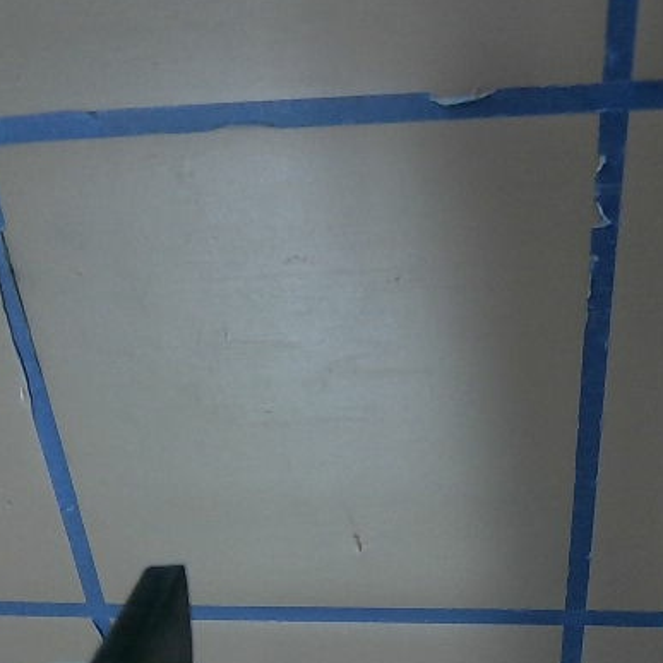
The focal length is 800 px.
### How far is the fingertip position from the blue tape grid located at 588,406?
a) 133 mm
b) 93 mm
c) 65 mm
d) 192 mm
d)

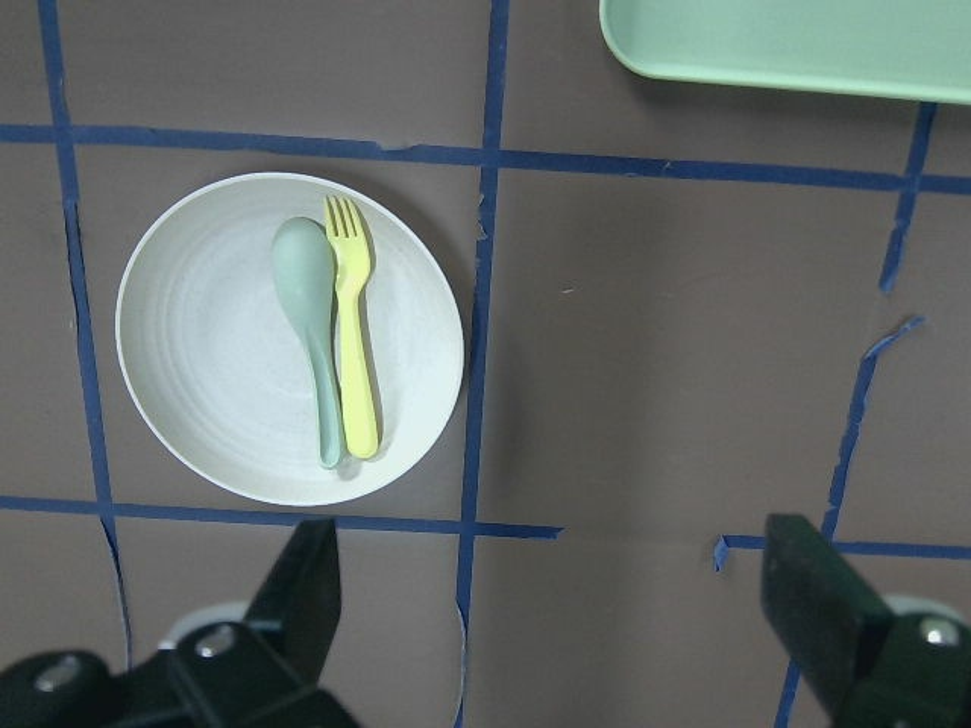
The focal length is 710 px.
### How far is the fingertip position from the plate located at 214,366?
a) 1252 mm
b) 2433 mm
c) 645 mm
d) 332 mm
d)

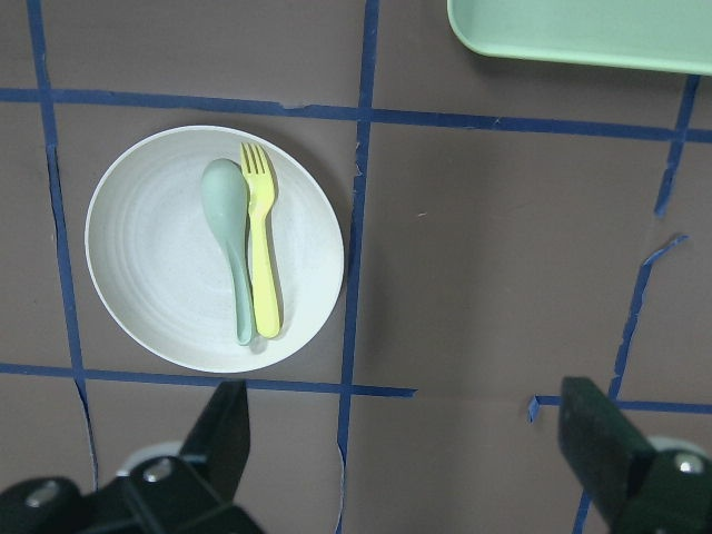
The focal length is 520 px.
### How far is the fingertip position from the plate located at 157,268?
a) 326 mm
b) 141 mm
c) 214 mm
a)

